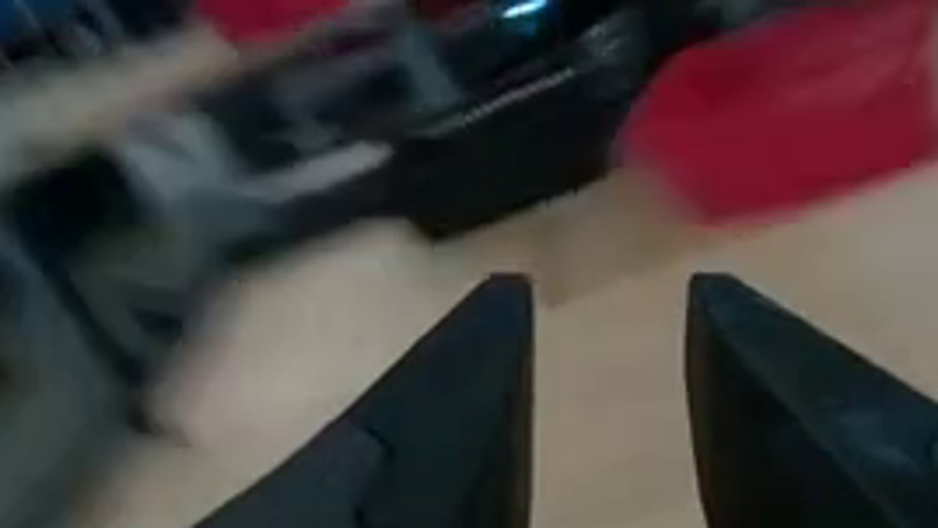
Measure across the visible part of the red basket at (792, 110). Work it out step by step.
True size ≈ 14.7 cm
Opposite edges: (641, 165), (928, 62)
Apparent size = √((928 - 641)² + (165 - 62)²) = 305 px
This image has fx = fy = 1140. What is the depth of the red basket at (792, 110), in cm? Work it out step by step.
Distance = focal length · true size / apparent size = 1140 · 14.7 / 305 = 54.9 cm
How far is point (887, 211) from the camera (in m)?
0.412
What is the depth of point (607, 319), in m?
0.421
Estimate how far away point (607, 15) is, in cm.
75.1
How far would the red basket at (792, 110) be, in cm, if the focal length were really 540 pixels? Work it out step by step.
Distance = focal length · true size / apparent size = 540 · 14.7 / 305 = 26.0 cm
